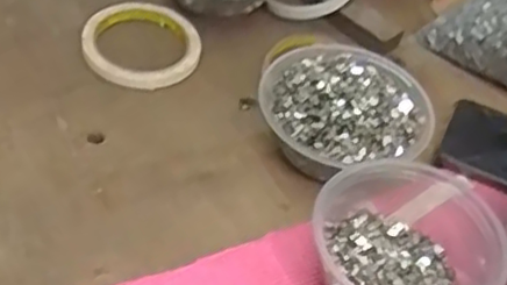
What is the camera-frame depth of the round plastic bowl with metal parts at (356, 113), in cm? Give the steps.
Edge pixels: (261, 112), (434, 112)
True span across the view ≈ 12.7 cm
Span in pixels = 434 − 261 = 173 px
Focal length ≈ 730 px
Distance = focal length × true span / span in pixels = 730 × 12.7 / 173 = 53.6 cm
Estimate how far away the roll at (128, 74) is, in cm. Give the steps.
Edge pixels: (81, 46), (202, 46)
True span across the view ≈ 10.1 cm
Span in pixels = 202 − 81 = 121 px
Distance = focal length × true span / span in pixels = 730 × 10.1 / 121 = 60.9 cm
